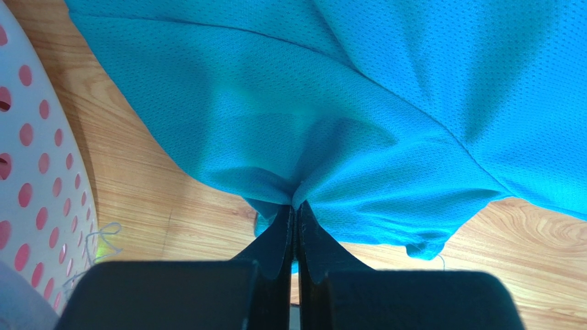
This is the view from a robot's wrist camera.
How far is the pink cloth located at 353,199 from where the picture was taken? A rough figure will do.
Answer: Not in view
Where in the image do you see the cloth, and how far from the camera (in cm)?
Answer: 358,89, 11 cm
